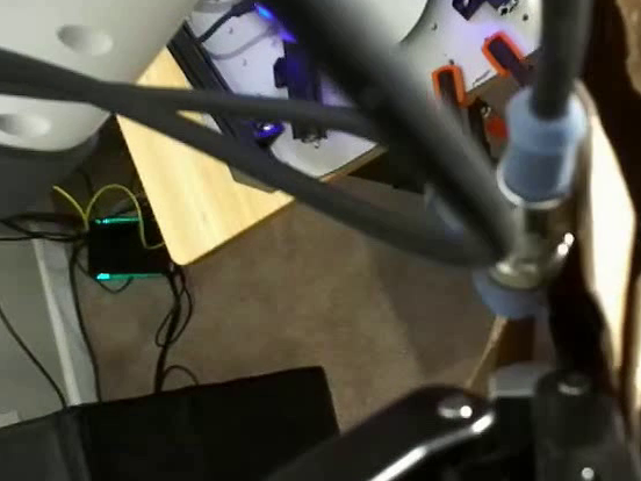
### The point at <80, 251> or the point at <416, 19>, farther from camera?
The point at <80, 251>.

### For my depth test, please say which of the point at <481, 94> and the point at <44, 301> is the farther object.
The point at <44, 301>.

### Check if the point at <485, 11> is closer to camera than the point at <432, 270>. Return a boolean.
True

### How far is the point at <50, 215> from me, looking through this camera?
Approx. 2.22 meters.

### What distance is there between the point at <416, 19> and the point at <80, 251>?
Approx. 1.75 meters.

